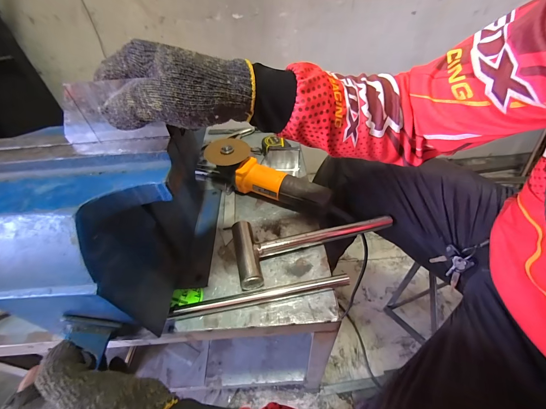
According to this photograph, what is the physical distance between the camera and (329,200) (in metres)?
0.483

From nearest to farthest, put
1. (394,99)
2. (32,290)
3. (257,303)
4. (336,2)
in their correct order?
(32,290) → (394,99) → (257,303) → (336,2)

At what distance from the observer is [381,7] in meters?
0.924

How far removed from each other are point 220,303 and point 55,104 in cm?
107.9

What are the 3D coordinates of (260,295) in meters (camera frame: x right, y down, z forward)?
(-0.020, 0.139, 0.380)

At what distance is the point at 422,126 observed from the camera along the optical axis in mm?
278

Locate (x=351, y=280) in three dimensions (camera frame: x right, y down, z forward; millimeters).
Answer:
(314, 304, 1000)

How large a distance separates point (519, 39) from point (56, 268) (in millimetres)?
430

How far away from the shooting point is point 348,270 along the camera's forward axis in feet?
3.303

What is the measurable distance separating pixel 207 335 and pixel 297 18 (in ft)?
3.515

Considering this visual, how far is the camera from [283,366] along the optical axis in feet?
2.160

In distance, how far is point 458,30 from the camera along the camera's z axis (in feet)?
3.213

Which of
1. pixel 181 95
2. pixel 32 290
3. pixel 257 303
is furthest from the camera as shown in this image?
pixel 257 303

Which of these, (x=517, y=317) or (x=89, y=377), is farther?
(x=517, y=317)

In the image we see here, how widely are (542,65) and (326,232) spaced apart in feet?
1.066

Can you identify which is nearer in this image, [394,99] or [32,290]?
[32,290]

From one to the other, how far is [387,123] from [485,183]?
28.2 centimetres

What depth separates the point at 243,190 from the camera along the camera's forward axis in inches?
21.64

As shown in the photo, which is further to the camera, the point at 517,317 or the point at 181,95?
the point at 517,317

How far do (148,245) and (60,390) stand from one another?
5.98 inches

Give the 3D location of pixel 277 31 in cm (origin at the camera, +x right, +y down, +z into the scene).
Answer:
(1.7, -66.4, 95.2)

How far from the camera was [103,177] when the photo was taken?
0.766 ft

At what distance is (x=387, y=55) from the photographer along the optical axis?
3.425 ft
